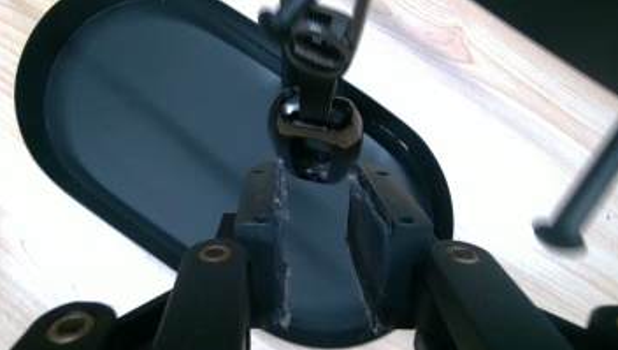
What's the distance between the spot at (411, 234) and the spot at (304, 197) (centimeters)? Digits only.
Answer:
19
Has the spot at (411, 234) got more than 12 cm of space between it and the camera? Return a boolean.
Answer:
false
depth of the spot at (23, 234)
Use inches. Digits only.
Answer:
10
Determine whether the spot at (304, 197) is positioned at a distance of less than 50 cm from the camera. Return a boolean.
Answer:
true
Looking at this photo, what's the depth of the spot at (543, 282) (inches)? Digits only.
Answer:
11
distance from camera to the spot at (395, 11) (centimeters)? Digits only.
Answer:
28
